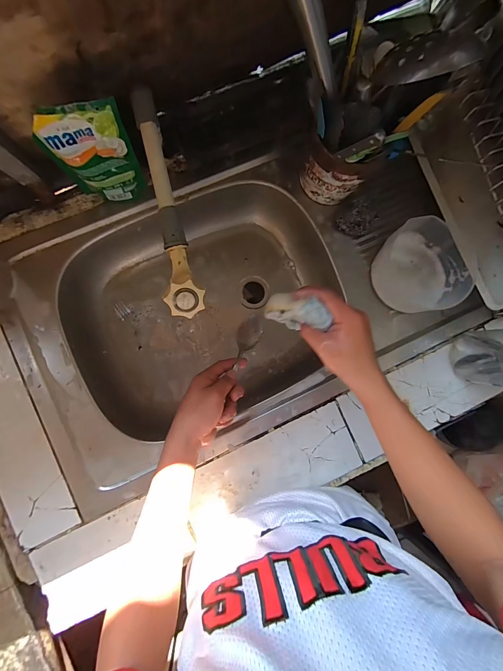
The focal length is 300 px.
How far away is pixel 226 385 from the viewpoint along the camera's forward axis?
41.3 cm

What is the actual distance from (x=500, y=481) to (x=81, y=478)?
0.951 m

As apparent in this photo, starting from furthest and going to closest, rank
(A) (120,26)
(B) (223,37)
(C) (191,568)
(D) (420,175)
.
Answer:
(D) (420,175) → (C) (191,568) → (B) (223,37) → (A) (120,26)

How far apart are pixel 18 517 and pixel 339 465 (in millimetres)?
510

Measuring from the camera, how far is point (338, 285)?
54.7 centimetres

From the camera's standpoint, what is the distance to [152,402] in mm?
583

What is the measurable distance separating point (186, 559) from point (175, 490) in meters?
0.196

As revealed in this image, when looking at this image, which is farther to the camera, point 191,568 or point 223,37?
point 191,568

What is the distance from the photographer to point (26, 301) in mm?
481

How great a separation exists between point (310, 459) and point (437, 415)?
0.770 ft

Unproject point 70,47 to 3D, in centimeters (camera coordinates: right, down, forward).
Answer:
(-20.6, -32.7, 32.3)

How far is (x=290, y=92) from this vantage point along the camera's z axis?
506mm

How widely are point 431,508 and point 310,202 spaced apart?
0.492 meters

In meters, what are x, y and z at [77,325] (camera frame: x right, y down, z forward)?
(-0.307, -0.019, 0.520)

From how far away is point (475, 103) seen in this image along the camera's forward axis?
0.508 meters

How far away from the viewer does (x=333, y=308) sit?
13.69 inches

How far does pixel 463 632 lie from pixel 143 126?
0.559 meters

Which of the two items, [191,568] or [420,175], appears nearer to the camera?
[191,568]

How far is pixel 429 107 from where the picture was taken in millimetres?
360

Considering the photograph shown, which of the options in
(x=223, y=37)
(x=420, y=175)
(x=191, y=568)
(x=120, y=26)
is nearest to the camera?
(x=120, y=26)

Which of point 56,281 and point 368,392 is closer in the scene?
point 368,392

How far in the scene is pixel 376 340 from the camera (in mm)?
553

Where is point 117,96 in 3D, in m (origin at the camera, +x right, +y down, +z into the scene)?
(-0.189, -0.337, 0.405)
